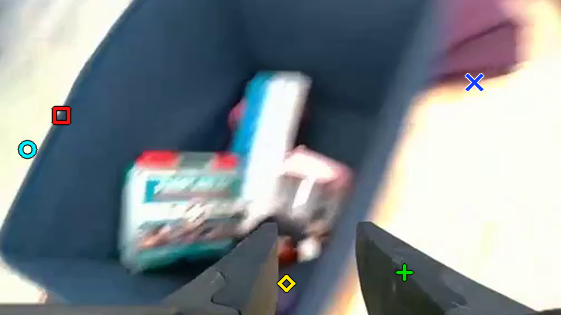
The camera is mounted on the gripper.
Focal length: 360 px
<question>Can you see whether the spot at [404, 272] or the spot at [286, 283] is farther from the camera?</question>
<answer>the spot at [286, 283]</answer>
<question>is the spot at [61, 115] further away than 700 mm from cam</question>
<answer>no</answer>
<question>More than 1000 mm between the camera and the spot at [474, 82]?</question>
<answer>no</answer>
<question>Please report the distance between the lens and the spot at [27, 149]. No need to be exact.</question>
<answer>706 mm</answer>
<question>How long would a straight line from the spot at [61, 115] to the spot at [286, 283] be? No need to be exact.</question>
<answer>320 mm</answer>
